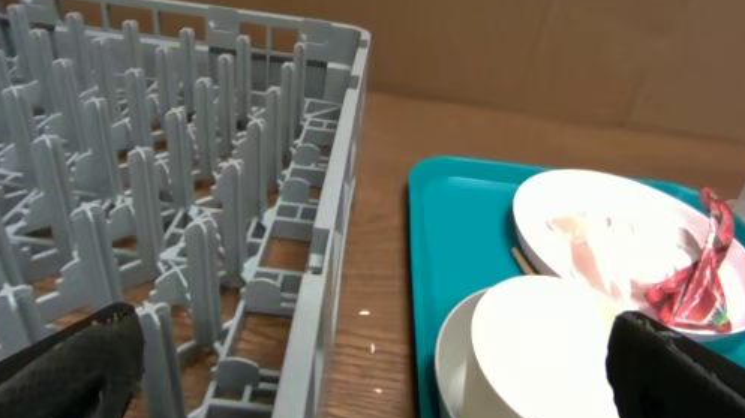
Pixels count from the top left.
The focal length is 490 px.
> distance from fingertips to the teal serving tray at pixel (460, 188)?
A: 0.362 metres B: 0.619 metres C: 1.057 metres D: 0.212 metres
A: 0.362 metres
> Would moving the gripper 0.6 metres in its pointing direction leave it still before the bowl at pixel (561, 192)?
A: Yes B: No
B: No
> Project the fingertip-to-grey dish rack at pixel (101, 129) vector onto the approach axis: how long is it?
A: 0.233 metres B: 0.115 metres C: 0.057 metres
A: 0.233 metres
> What direction, left or right, puts the gripper in line with the grey dish rack?
A: left B: right
A: left
> Sideways move to line up with the bowl at pixel (561, 192), please.
A: 0.162 metres to the left B: 0.162 metres to the right
B: 0.162 metres to the right
